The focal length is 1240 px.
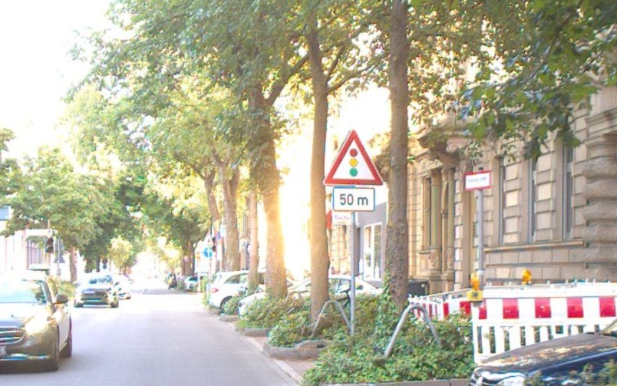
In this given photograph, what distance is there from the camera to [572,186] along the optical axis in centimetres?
2714

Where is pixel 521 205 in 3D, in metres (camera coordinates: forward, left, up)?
(29.58, -5.02, -0.28)

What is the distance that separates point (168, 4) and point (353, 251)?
108 feet

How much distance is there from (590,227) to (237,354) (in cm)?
732

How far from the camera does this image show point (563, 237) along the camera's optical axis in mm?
27017

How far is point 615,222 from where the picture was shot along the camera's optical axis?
2413cm

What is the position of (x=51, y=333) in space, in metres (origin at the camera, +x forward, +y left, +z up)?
(18.40, 3.87, -2.01)

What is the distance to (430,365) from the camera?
50.4 feet

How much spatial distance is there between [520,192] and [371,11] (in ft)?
40.3

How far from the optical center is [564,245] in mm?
26378

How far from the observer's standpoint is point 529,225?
2950cm

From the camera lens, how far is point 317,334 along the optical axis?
23046 millimetres

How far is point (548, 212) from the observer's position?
1084 inches

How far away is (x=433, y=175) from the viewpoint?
38.0 meters

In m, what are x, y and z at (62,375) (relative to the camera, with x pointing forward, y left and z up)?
(18.13, 3.65, -2.58)

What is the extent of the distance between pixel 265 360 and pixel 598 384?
14.7m
